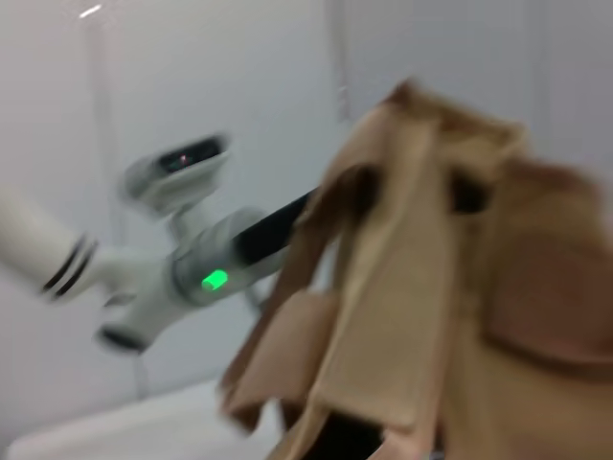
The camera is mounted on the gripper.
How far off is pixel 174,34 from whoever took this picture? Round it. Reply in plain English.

Pixel 174,34 sits 0.91 m from the camera.

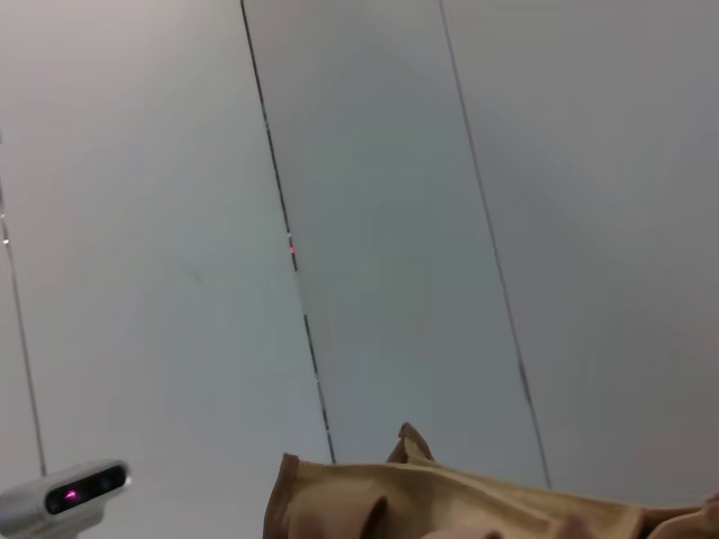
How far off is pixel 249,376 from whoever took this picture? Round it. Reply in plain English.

Pixel 249,376 sits 1.01 m from the camera.

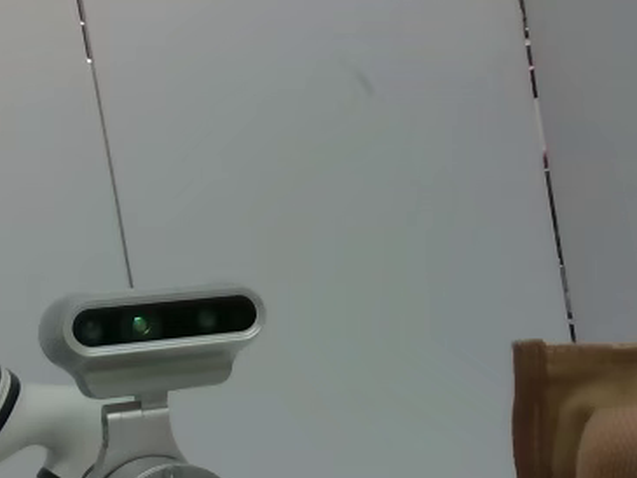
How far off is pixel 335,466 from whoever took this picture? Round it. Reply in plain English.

Pixel 335,466 sits 0.94 m from the camera.

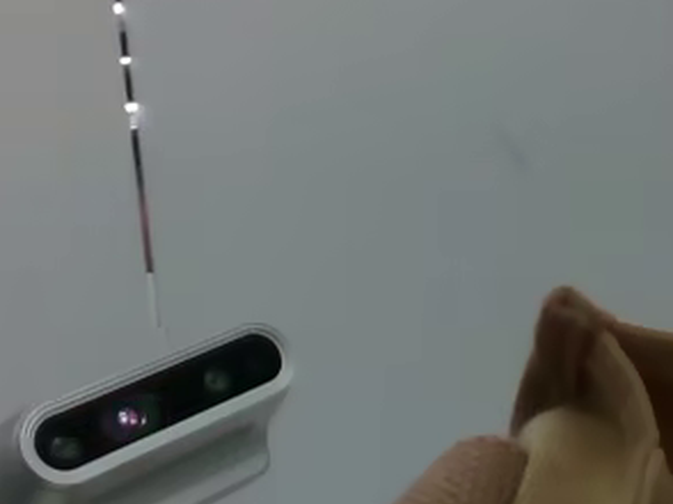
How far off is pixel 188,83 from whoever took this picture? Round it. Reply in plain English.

Pixel 188,83 sits 0.86 m from the camera.

